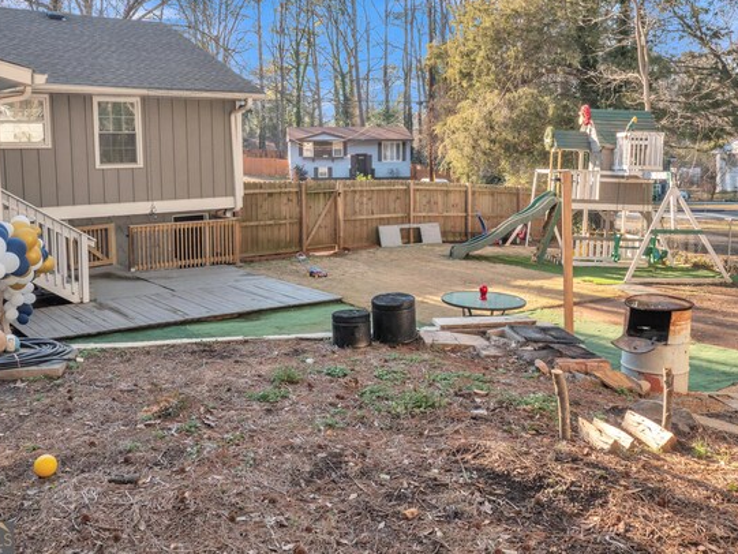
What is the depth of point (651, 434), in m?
4.164
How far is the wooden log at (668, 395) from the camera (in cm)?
417.2
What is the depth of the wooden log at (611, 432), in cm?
388.7
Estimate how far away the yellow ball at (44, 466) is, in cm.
354.1
